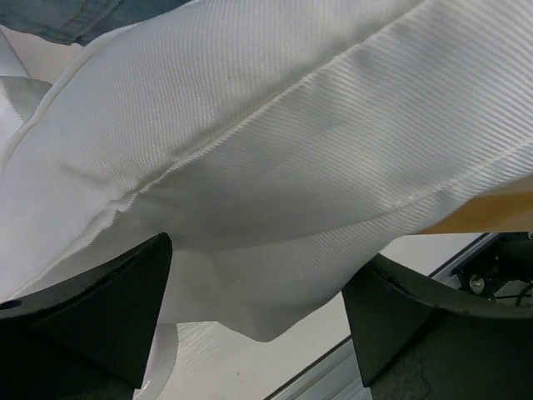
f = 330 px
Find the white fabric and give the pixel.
(x=266, y=151)
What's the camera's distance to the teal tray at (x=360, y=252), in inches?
I'd need a view that shows the teal tray, and this one doesn't.
